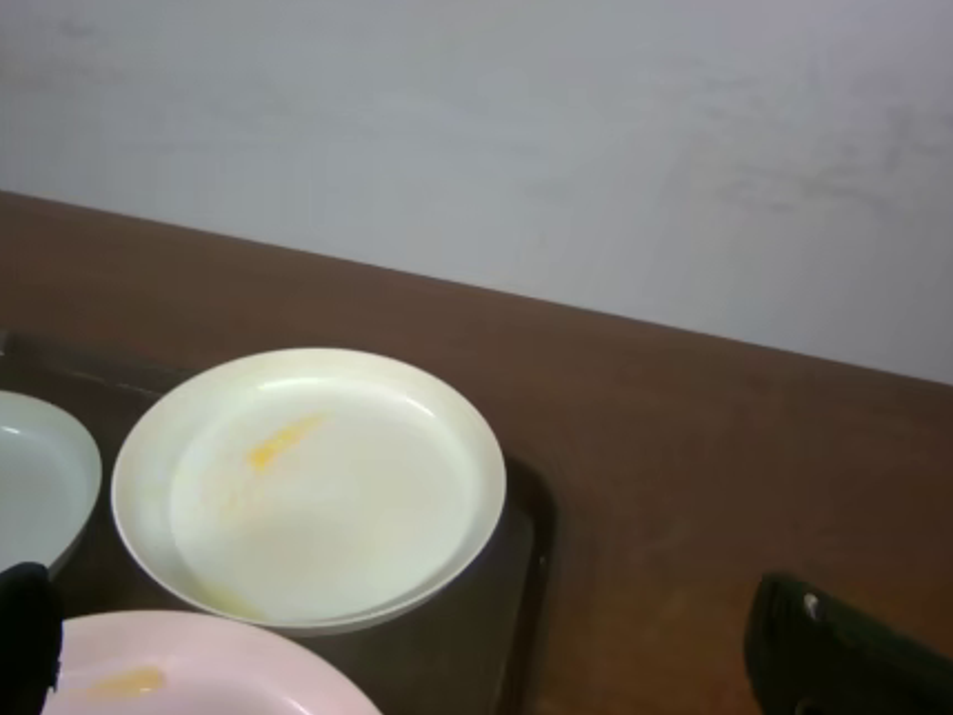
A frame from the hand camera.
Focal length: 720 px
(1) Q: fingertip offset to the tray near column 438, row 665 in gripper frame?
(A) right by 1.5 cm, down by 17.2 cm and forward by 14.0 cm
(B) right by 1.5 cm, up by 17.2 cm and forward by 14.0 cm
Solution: (A)
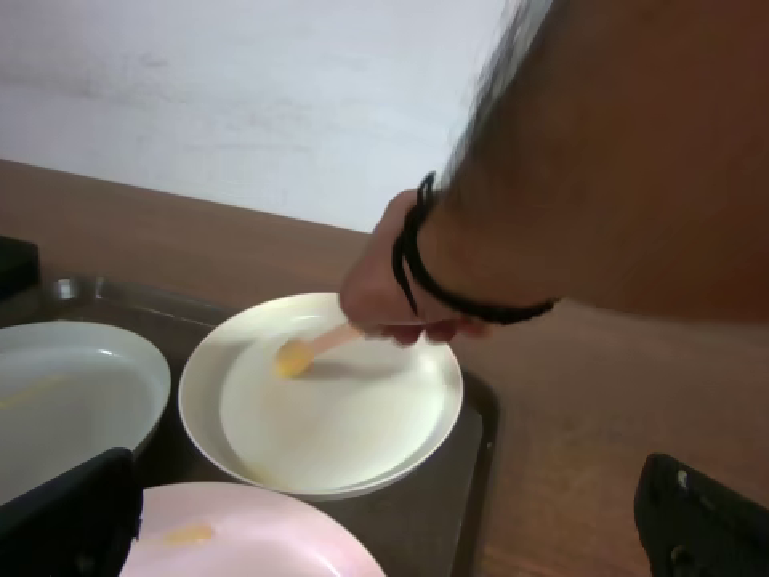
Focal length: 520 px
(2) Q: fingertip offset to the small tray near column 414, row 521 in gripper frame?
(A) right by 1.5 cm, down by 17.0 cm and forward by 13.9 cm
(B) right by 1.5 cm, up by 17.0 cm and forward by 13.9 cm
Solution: (A)
